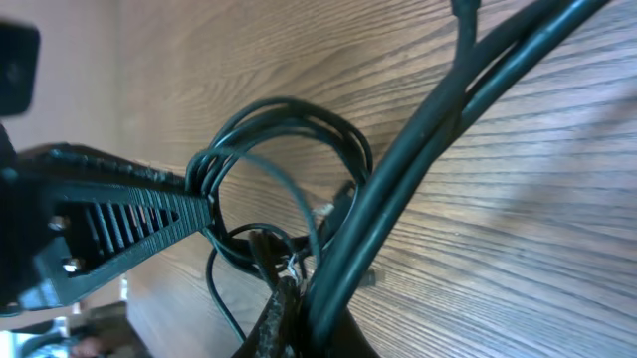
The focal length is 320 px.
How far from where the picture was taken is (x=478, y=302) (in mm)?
200

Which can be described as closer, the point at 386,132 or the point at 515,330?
the point at 515,330

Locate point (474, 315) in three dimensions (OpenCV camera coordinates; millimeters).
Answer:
(100, 88, 202)

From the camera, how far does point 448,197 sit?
21.2 cm

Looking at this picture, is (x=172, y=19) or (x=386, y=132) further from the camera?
(x=172, y=19)

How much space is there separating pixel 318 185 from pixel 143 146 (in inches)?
21.05

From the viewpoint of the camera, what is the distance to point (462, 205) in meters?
0.20

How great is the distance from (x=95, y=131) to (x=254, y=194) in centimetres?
62.3

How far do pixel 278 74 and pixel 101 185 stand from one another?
0.23 metres

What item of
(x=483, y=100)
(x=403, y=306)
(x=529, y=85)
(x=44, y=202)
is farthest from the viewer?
(x=403, y=306)

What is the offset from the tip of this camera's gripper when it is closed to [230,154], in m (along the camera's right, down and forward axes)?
(-0.041, -0.046, 0.062)

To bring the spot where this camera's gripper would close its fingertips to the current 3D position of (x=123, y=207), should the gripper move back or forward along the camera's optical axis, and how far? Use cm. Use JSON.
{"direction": "forward", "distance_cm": 4.9}

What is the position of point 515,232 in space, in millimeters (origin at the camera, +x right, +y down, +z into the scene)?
(114, 32, 184)

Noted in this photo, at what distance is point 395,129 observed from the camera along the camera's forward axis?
23.8cm

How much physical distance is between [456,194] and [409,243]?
50mm

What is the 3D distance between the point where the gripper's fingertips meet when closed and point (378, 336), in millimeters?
194

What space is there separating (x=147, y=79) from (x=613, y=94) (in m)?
0.71

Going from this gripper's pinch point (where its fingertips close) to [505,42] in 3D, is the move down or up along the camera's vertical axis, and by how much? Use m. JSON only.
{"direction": "up", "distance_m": 0.065}

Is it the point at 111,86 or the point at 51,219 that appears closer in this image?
the point at 51,219

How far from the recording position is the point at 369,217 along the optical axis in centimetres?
7.1

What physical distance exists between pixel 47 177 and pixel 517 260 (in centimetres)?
23.5

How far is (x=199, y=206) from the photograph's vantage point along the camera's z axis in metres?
0.16

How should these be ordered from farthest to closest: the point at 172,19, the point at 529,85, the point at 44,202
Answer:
the point at 172,19 → the point at 529,85 → the point at 44,202

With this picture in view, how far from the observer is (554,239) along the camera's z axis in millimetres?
171

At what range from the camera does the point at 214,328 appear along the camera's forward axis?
0.47 m

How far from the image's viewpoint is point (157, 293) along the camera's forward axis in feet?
2.15

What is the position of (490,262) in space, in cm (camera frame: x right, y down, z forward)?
(10.6, 5.1, 19.5)
